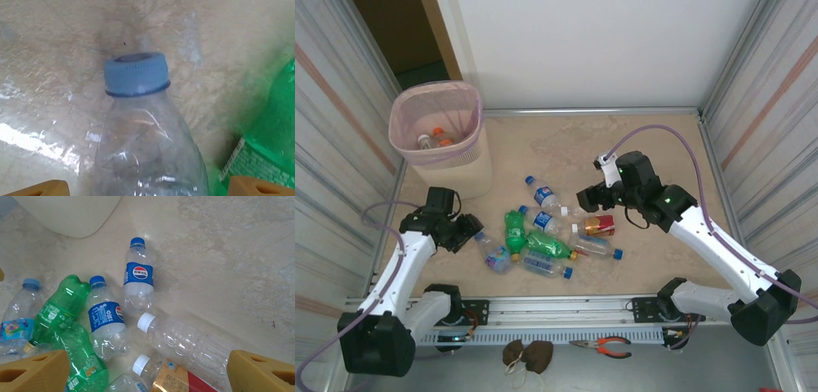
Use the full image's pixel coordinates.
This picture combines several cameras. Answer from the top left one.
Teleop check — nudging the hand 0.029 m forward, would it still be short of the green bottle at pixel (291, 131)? Yes.
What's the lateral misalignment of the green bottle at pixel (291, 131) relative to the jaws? 3.3 in right.
